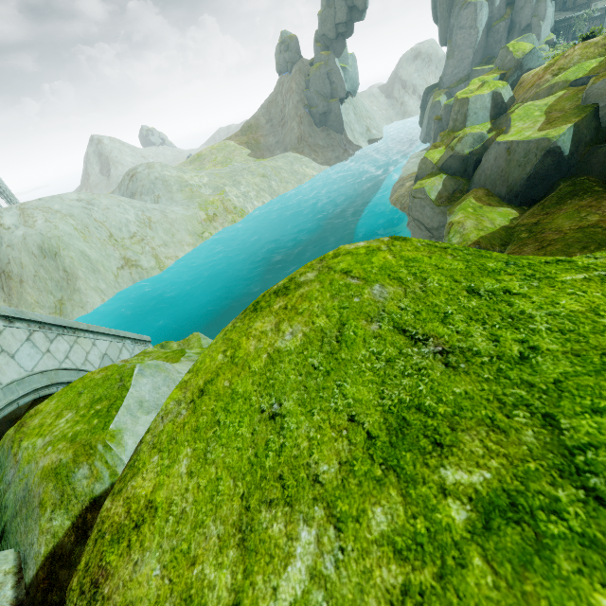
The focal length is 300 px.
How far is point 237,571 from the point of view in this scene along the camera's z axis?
0.78 m

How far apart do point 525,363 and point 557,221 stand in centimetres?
1302

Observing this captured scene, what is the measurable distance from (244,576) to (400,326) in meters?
0.86

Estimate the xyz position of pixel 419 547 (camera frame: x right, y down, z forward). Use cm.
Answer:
(23, 49, 60)

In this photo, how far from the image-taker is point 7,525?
3.34m

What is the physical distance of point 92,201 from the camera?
2867 cm

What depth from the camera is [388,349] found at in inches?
41.2

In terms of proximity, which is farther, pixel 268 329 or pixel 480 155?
pixel 480 155

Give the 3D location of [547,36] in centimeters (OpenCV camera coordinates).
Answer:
(2974, -3238, 3681)

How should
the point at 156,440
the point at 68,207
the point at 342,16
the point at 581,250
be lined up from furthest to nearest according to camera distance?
the point at 342,16 → the point at 68,207 → the point at 581,250 → the point at 156,440

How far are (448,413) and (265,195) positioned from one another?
140ft

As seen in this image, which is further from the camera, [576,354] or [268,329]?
[268,329]

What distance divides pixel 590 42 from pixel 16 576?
27328 mm

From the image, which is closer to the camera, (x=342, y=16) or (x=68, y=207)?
(x=68, y=207)

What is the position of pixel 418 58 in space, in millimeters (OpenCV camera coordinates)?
(26940, -56850, 70375)

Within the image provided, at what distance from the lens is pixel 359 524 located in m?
0.70

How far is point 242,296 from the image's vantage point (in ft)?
99.2

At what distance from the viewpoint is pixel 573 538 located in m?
0.51

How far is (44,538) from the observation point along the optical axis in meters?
2.90

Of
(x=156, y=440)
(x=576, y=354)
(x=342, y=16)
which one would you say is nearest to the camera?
(x=576, y=354)

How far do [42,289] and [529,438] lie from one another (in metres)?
33.1

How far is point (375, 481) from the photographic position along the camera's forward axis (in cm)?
75

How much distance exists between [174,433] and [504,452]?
3.74ft
